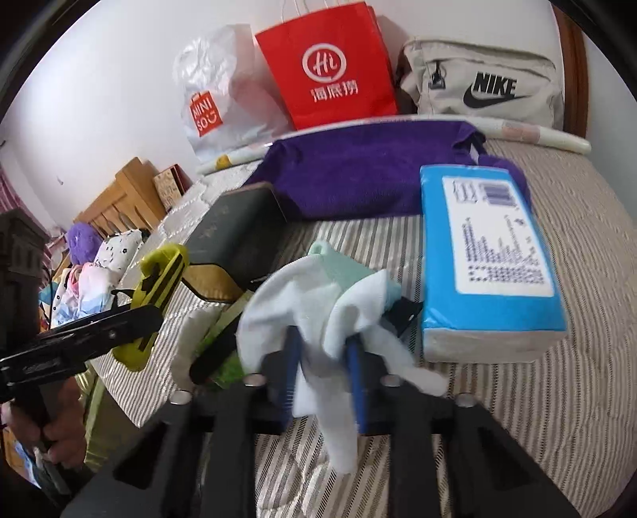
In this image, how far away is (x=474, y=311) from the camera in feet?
0.340

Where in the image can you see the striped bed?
(557, 398)

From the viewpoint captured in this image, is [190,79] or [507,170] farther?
[190,79]

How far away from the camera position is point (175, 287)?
158mm

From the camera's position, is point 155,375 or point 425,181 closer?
point 425,181

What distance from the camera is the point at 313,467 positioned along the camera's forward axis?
0.125 m

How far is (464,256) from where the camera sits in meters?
0.124

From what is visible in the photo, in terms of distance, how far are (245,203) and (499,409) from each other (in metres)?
0.279

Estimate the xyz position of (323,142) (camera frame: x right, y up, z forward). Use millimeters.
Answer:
(0, 224, 384)

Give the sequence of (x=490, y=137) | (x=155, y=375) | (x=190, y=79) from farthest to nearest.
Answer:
(x=190, y=79)
(x=490, y=137)
(x=155, y=375)

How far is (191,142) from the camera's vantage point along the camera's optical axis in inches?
19.21

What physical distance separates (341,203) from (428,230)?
4.79 inches

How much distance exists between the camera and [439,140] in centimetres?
30.7

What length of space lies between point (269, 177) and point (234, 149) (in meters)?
0.210

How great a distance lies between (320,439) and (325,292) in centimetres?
10.3

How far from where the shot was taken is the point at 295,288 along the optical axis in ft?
0.417

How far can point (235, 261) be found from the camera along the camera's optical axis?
0.200 metres

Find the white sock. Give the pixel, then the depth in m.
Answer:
(318, 310), 0.121 m

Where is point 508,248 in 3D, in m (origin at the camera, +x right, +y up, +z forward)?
(0.111, 0.013, 0.116)
